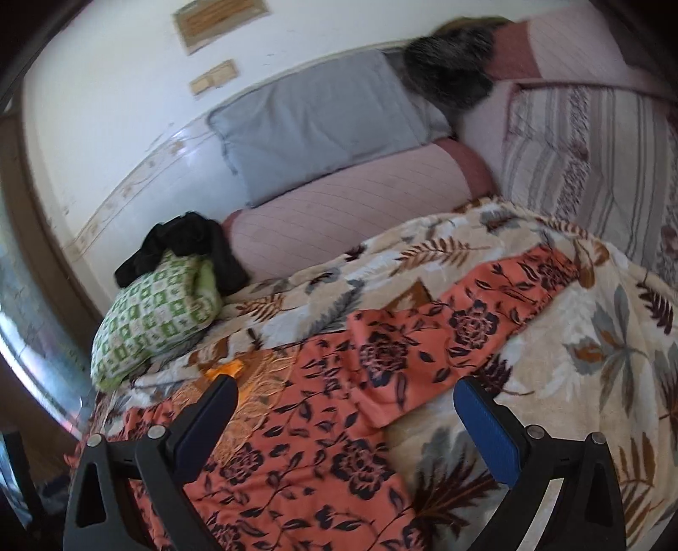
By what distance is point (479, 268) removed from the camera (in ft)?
1.221

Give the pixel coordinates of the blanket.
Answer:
[593, 382]

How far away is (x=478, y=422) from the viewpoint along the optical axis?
8.4cm

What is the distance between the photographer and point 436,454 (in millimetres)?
209

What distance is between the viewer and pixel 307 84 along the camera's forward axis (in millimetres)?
579

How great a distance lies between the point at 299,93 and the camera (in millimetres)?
588

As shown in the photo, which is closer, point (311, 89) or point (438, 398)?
point (438, 398)

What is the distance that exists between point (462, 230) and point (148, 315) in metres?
0.770

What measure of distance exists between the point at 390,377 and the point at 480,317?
14.9cm

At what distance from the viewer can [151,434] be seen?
60 millimetres

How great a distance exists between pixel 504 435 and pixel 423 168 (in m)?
0.670

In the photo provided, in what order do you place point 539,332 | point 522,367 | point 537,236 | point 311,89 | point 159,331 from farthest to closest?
point 311,89 → point 159,331 → point 537,236 → point 539,332 → point 522,367

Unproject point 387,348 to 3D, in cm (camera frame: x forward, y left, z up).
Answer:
(32.5, -5.6, -6.3)

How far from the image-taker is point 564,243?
0.333 meters

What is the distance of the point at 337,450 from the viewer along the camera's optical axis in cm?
24.3

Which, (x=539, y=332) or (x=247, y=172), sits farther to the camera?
(x=247, y=172)

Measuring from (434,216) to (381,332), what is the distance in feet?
1.240

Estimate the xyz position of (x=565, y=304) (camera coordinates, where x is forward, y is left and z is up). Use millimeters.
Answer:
(263, -306, -7)
